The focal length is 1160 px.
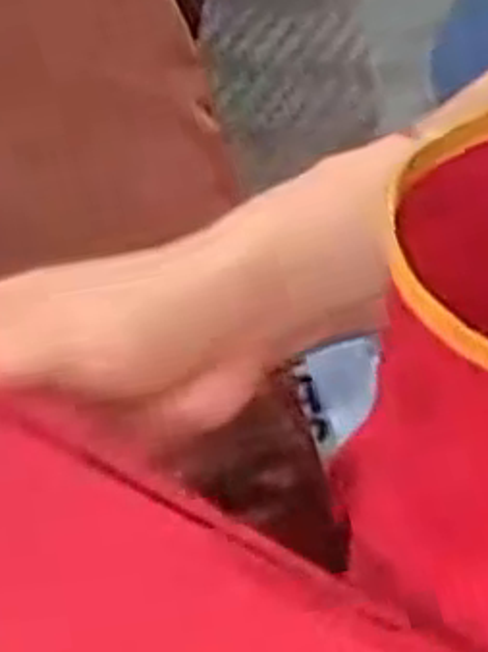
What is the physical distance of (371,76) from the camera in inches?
44.25

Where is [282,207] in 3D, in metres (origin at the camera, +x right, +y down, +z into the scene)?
(0.011, -0.034, 0.331)

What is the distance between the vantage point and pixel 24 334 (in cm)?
30.6

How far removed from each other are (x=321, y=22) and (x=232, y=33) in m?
0.09

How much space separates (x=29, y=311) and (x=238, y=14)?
838mm

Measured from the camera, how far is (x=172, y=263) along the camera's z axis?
32.1 centimetres

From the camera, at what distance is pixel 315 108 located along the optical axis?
3.629 ft

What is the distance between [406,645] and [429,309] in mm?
66

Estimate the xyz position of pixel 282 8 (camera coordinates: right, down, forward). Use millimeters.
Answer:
(37, -305, 1107)

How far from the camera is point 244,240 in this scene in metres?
0.33

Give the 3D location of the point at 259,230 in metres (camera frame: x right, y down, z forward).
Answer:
(0.004, -0.027, 0.326)

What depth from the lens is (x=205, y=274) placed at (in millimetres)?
319

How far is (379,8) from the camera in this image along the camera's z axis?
1.13 metres

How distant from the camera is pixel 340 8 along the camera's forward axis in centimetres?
112.7

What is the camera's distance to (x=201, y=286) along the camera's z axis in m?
0.32
